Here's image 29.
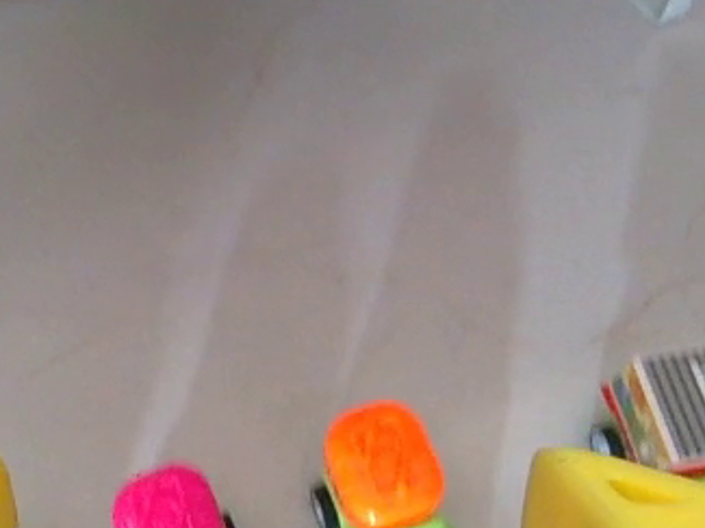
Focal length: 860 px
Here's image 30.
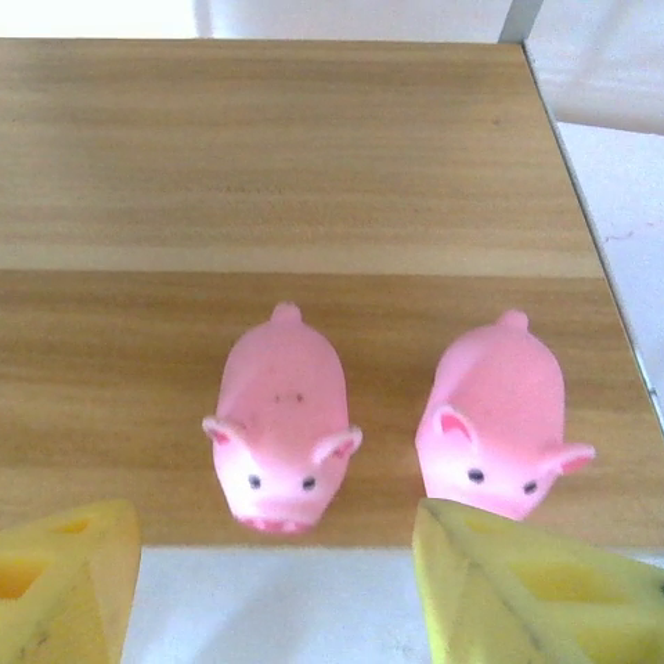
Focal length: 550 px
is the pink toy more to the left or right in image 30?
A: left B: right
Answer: B
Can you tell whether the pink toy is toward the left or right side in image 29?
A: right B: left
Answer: B
